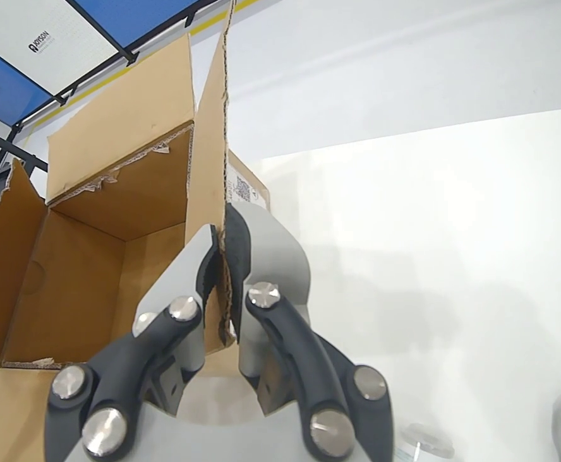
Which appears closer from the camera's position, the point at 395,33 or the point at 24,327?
the point at 24,327

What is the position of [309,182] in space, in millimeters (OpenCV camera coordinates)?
(36, -59, 396)

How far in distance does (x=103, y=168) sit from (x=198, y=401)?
0.289 m

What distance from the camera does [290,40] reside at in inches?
59.30

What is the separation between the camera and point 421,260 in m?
0.308

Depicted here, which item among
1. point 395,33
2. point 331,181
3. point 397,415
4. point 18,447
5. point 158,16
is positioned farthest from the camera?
point 158,16

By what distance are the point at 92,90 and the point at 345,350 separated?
3.260 m

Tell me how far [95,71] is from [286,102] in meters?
2.305

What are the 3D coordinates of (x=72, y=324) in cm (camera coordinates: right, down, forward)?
(-26.3, 12.3, 35.8)

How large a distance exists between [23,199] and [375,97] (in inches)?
45.93

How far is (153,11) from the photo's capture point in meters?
1.987

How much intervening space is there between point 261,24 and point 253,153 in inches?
37.29

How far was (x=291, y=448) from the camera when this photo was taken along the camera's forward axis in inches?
2.54

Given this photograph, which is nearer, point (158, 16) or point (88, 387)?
point (88, 387)

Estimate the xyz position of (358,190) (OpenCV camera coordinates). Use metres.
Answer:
(0.087, -0.044, 0.362)

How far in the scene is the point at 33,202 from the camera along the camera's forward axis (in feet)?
0.987

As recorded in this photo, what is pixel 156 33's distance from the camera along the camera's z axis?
2.152 metres

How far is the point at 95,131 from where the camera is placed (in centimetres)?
30.2

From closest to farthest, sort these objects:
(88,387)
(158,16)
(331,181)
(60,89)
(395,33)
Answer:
(88,387) → (331,181) → (395,33) → (158,16) → (60,89)

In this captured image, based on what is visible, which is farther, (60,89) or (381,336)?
(60,89)

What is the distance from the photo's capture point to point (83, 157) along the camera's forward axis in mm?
304

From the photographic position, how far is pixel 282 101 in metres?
1.370

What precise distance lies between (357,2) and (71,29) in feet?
7.570
